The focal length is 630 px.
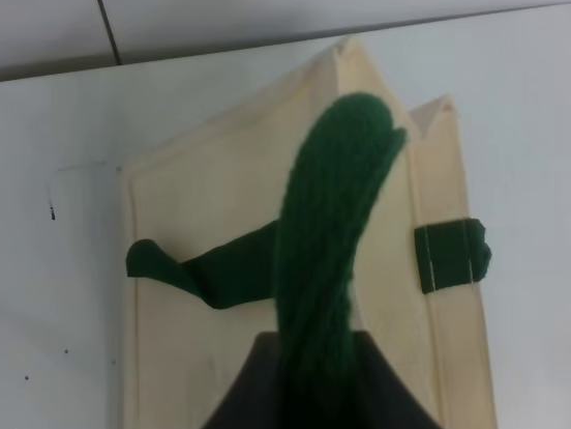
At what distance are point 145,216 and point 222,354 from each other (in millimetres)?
124

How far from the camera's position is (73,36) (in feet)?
1.682

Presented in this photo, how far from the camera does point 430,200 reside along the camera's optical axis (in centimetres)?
50.6

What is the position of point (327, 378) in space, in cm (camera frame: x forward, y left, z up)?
(10.0, -0.7, -2.6)

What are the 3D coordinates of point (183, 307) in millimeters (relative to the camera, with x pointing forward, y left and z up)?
(470, 76, -69)

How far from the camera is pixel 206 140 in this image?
1.620 ft

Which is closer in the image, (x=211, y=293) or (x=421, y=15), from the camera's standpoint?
(x=211, y=293)

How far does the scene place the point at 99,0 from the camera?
48.1 centimetres

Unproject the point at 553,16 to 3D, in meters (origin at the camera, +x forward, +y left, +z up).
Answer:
(0.583, -0.247, 0.182)

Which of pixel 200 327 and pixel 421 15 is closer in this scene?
pixel 200 327

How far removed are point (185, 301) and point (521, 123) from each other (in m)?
0.325

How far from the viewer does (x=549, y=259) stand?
52.2 cm

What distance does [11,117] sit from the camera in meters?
0.503

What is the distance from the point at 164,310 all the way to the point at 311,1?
281 millimetres

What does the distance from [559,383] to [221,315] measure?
0.271m

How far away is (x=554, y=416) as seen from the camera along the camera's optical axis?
0.491 metres

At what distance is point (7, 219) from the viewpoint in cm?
48.3

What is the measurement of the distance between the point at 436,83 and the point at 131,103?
26.0 centimetres

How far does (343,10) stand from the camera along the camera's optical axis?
552 millimetres

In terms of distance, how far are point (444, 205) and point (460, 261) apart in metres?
0.047
